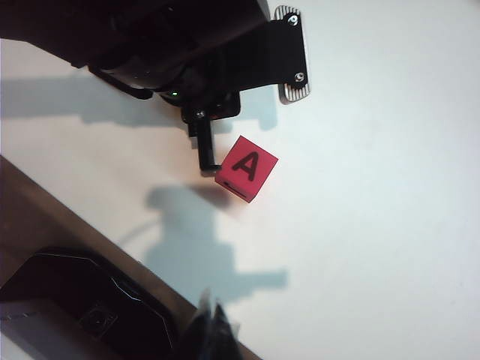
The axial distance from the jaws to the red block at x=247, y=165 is 26.2 cm.
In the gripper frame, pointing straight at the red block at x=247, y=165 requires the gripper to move down.
